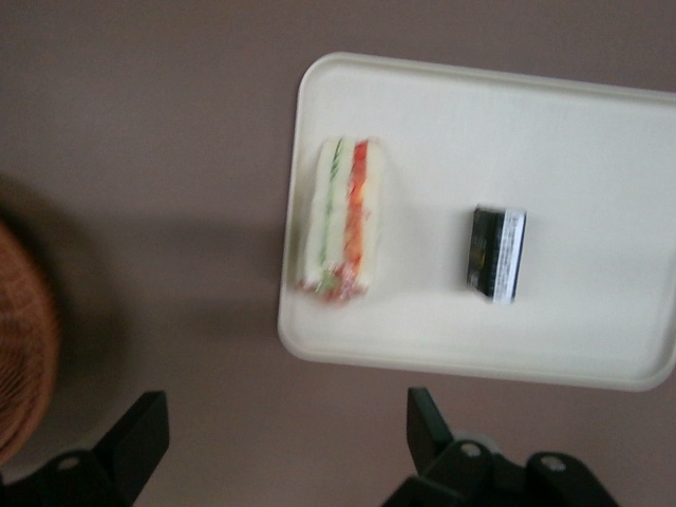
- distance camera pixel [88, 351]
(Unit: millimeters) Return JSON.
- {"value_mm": 393}
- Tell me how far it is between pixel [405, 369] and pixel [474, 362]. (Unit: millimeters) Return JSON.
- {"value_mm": 68}
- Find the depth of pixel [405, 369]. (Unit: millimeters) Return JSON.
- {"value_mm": 400}
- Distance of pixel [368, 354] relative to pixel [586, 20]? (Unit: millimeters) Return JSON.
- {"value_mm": 349}
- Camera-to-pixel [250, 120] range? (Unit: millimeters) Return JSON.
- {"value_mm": 357}
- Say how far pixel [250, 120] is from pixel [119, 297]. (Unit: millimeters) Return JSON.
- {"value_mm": 205}
